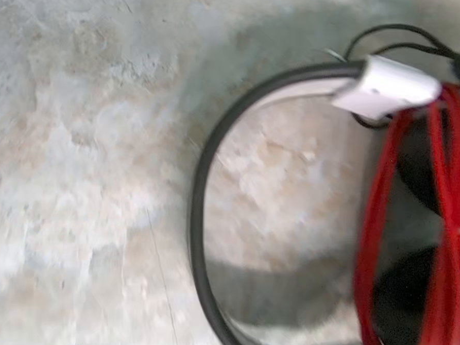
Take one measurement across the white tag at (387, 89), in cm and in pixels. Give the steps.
True size ≈ 3.2 cm
Endpoints: (378, 118), (397, 62)
Size in pixels = √((397 − 378)² + (118 − 62)²) = 59 px
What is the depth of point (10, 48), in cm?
18.6
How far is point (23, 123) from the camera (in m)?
0.186
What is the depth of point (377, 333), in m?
0.187
